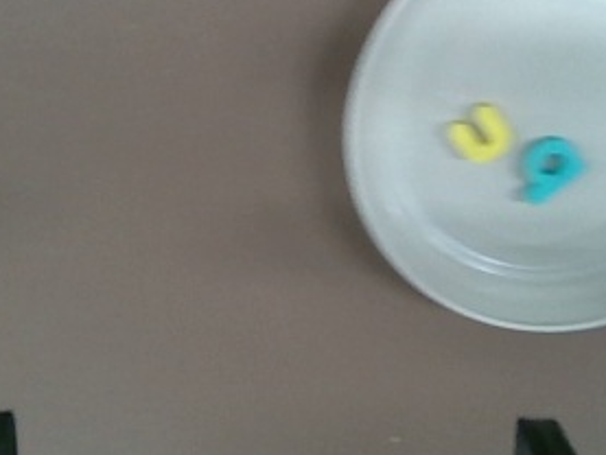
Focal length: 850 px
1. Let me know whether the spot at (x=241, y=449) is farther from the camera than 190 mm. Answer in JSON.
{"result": true}
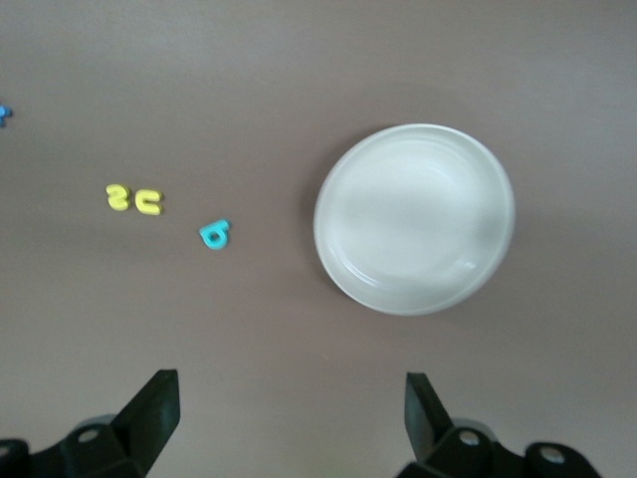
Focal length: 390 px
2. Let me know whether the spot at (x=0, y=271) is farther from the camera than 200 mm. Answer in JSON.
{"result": true}
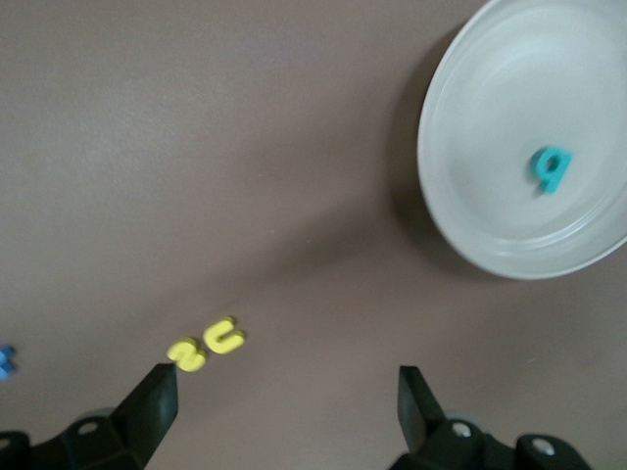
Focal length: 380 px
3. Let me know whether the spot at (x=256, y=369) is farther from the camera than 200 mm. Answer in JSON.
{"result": true}
